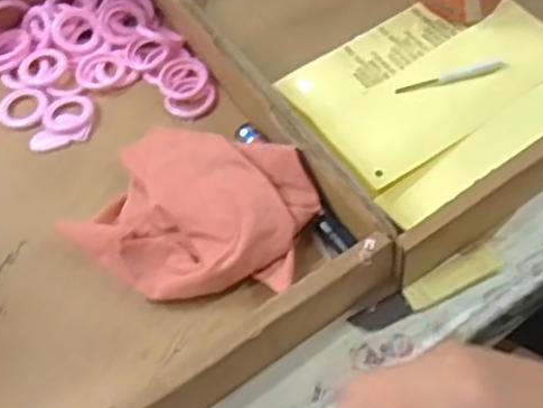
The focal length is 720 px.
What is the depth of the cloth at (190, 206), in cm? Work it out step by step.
Edges: (59, 224), (307, 224)
Physical span ~ 16.3 cm
Span in pixels = 307 - 59 = 248 px
Distance = focal length * physical span / span in pixels = 720 * 16.3 / 248 = 47.3 cm
